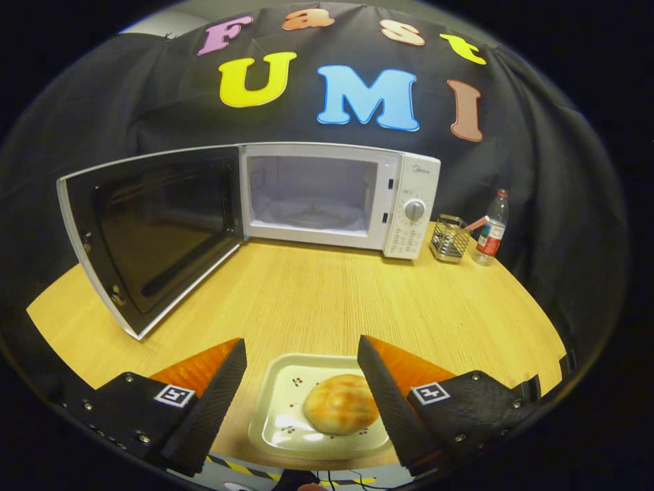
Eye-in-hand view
Operator: the depth at the wooden table located at (304, 293) in centimeters? Digits only.
Robot: 32.8
Operator: Estimate the distance from the camera to the point at (189, 110). Use centimeters. Digits only.
Robot: 60.0
Operator: Which sits closer to the camera, the bread located at (341, 404) or the open microwave door located at (154, 232), in this frame?
Robot: bread
